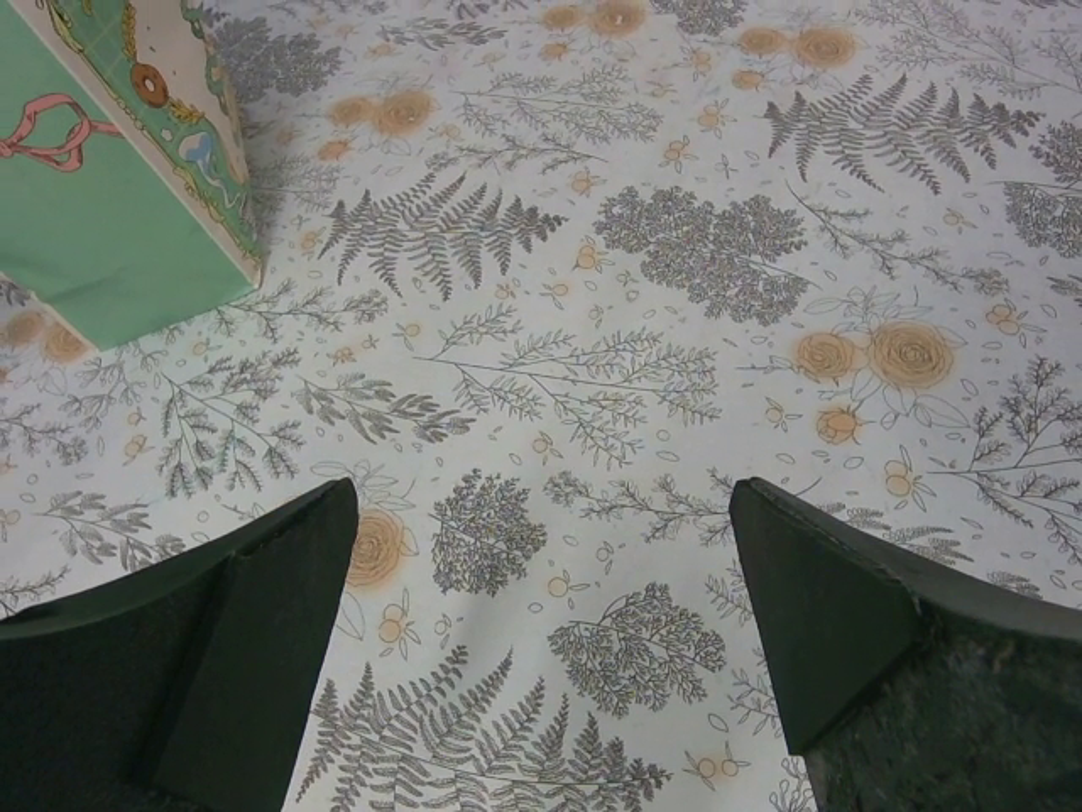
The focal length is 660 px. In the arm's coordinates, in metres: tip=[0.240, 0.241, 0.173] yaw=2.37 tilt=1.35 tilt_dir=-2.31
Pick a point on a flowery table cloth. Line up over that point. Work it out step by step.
Flowery table cloth: pixel (617, 257)
Spot straight below the gripper: (608, 624)
Offset right in the picture: about 0.014 m
Offset up in the picture: about 0.205 m
Picture right, in the arm's axes = (cos(yaw), sin(yaw)) = (cos(2.37), sin(2.37)) = (-0.717, 0.697)
Picture up, in the arm's axes = (-sin(yaw), cos(yaw)) = (-0.697, -0.717)
Move = offset right * picture right + offset up * picture up = 0.014 * (-0.717, 0.697) + 0.205 * (-0.697, -0.717) = (-0.153, -0.137) m
Goal = tip + move = (0.240, 0.241) + (-0.153, -0.137) = (0.087, 0.104) m
Distance to move = sqrt((-0.153)^2 + (-0.137)^2) = 0.205 m
Lined up before moving (within 0.02 m)? 0.205 >= 0.02, so no
